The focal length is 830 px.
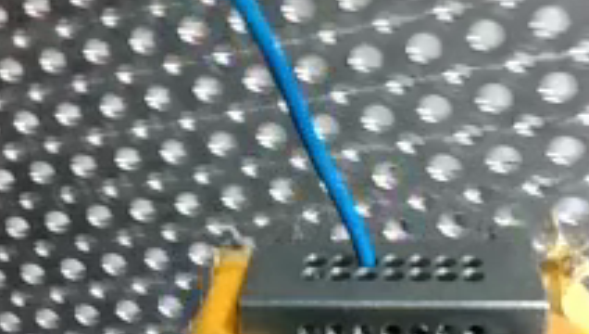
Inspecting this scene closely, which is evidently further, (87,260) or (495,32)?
(87,260)

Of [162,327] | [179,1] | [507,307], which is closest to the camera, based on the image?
[507,307]

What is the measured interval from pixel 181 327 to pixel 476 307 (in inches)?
9.40

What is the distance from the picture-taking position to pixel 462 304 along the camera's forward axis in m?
0.112

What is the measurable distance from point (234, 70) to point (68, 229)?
0.102 meters

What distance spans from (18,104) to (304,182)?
119mm

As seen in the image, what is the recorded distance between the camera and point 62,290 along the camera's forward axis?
0.358 m

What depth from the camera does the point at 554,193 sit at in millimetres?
264

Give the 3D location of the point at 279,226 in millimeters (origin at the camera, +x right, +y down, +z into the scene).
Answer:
(-6, 22, 307)

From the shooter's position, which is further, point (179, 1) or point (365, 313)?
point (179, 1)

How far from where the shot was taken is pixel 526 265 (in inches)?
4.68

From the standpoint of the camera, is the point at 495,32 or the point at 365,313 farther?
the point at 495,32

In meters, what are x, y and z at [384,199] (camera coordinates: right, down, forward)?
(0.031, 0.011, 0.288)

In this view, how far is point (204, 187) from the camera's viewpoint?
0.315 m

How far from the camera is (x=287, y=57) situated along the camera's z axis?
28.9cm

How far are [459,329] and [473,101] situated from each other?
0.536 feet

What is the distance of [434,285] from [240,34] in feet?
0.631

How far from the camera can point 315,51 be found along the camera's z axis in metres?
0.285

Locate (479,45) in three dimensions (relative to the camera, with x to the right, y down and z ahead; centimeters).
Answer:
(5.8, -3.8, 26.2)

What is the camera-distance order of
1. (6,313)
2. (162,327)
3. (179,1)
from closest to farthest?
(179,1)
(162,327)
(6,313)

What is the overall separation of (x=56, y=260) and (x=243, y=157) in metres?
0.099

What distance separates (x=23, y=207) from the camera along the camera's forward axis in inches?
13.80

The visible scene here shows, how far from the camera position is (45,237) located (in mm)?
350
